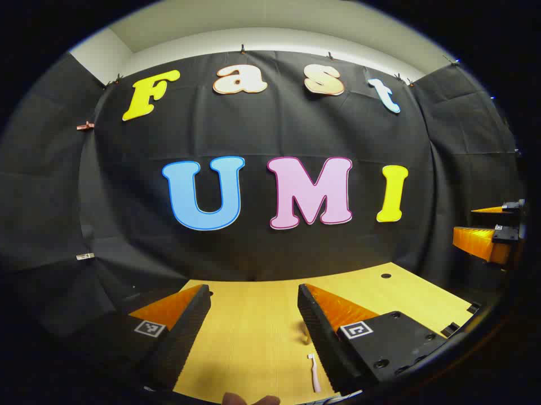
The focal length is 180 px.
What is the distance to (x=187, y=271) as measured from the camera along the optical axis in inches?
26.86

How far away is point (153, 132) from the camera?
59.5 cm

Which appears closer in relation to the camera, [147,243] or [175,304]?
[175,304]

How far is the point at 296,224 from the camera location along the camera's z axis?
2.270ft

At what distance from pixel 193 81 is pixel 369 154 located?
2.847ft

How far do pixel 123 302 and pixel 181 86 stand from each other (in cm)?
119.2

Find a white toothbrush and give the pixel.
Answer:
[314, 373]

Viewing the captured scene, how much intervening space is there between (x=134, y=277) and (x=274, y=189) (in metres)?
0.783

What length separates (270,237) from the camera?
0.700 meters

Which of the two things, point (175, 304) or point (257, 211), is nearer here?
point (175, 304)

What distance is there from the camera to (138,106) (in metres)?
0.570

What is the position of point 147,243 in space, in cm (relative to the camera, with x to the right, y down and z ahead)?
(-52.5, 20.1, 62.4)

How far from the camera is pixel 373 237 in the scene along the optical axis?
730mm

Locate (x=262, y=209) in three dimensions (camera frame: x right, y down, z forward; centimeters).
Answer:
(-2.8, 3.0, 68.0)

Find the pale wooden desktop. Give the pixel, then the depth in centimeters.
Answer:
[257,327], 43.9 centimeters

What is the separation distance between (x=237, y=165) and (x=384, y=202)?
0.663 meters

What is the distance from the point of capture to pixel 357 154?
2.225 feet

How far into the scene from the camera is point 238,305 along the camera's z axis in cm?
56.5
